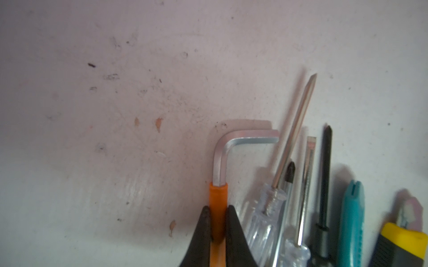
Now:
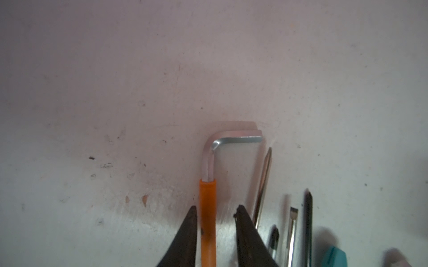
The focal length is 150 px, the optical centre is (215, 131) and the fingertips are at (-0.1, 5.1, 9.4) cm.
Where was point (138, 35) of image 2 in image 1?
out of view
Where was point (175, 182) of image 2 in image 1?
[195, 105]
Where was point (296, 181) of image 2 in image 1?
[324, 115]
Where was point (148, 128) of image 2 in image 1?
[167, 34]
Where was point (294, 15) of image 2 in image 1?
out of view
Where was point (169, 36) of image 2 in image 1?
out of view
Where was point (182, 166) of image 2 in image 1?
[204, 87]
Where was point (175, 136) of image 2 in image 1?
[199, 48]
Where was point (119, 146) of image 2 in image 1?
[128, 53]
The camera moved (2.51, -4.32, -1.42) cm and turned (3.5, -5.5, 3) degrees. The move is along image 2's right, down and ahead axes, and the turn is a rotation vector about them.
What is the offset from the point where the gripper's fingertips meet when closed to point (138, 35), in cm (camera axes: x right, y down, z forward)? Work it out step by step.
Same point in image 1: out of view, so can't triangulate
Depth by eye ≈ 10.2 cm
Right of the camera ≈ -5.3 cm
Down from the camera ≈ -6.1 cm
Offset = (right, down, depth) − fingertips = (-5.3, -6.1, 10.2) − (-0.1, 5.1, 9.4) = (-5.2, -11.2, 0.8) cm
Between the fingers? no
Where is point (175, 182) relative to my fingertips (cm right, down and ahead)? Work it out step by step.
Same point in image 1: (195, 105)
Lens distortion: small
Without the rotation = (195, 105) rotated by (-3.5, 5.5, -3) degrees = (209, 115)
Shift in y = 115 − 182 = -67 px
Pixels from centre = 115 − 131 = -16 px
Depth = (focal length × move down − pixels from centre × move ahead) / shift = (150 × (-4.32) − (-16) × (-1.42)) / (-67) = (-648 − 22.72) / (-67) = -670.72 / (-67) = 10.0 cm
Right of the camera ≈ -2.7 cm
Down from the camera ≈ 3.2 cm
Offset = (right, down, depth) − fingertips = (-2.7, 3.2, 10.0) − (-0.1, 5.1, 9.4) = (-2.6, -1.9, 0.6) cm
Between the fingers? maybe
